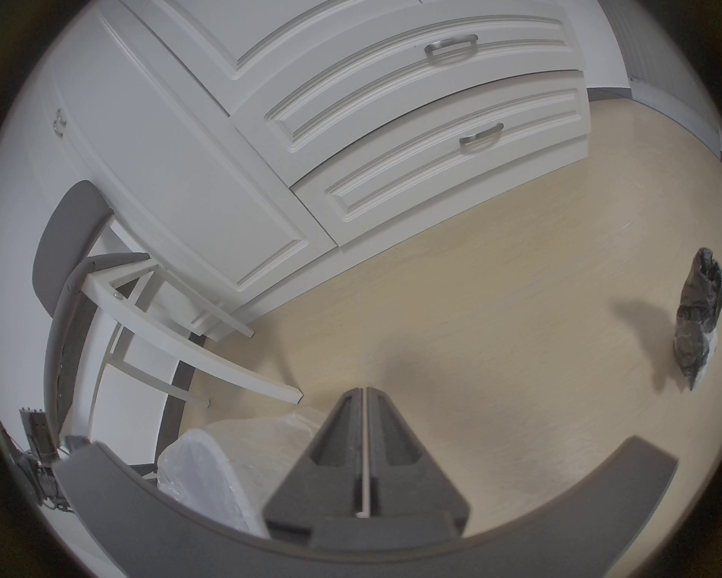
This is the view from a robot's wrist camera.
(1) I need to know which of point x=375, y=131 and point x=202, y=356 is farther from the camera.
A. point x=375, y=131 B. point x=202, y=356
Solution: A
(2) I need to know which of point x=202, y=409 and point x=515, y=400 is farther from the camera.
A. point x=515, y=400 B. point x=202, y=409
Solution: B
(3) I need to know which of point x=414, y=336 and point x=318, y=240 is farther from the camera.
A. point x=414, y=336 B. point x=318, y=240
Solution: B
